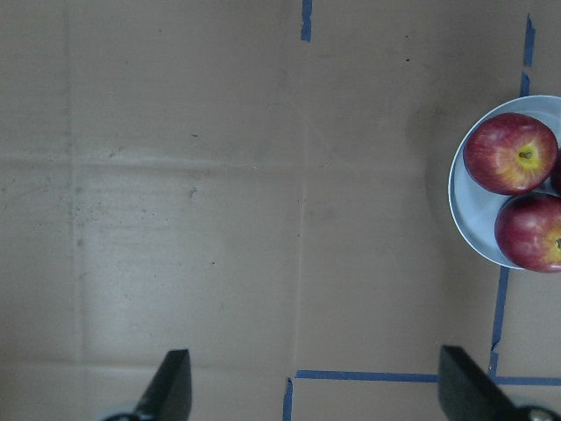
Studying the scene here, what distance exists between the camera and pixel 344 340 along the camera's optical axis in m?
0.465

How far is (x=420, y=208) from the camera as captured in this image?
446 millimetres

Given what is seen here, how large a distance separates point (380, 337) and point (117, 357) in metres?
0.304

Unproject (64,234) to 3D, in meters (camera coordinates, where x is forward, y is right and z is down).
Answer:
(0.444, -0.243, 0.029)

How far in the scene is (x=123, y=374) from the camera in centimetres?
46.7

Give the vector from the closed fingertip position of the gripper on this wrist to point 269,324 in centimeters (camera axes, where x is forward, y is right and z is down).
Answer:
(30.2, -2.9, 7.3)

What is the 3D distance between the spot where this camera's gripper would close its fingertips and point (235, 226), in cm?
29.6

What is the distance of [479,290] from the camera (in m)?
0.459

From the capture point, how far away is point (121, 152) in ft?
1.420

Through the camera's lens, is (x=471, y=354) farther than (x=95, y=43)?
Yes

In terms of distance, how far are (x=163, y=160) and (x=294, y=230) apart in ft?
0.527

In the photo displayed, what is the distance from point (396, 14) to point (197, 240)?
319 millimetres

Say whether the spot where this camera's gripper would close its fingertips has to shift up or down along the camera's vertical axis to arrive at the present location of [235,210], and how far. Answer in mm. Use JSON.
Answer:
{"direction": "up", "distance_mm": 57}

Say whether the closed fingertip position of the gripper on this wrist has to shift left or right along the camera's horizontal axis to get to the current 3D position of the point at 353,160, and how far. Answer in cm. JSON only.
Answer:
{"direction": "right", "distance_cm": 6.2}

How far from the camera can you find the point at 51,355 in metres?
0.463

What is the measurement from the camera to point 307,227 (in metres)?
0.447

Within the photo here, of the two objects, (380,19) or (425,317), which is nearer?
(380,19)

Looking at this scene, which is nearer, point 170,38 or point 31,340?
point 170,38

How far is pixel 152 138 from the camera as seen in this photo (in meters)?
0.432

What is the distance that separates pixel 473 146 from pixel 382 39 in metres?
0.144

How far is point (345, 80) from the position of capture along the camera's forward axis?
426mm

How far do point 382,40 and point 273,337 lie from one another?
0.344 m

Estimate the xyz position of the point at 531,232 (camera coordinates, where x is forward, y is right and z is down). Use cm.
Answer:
(39.1, 23.8, 2.4)

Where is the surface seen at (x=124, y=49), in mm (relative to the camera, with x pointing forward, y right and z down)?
(419, -167, -164)

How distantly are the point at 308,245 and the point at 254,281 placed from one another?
73mm
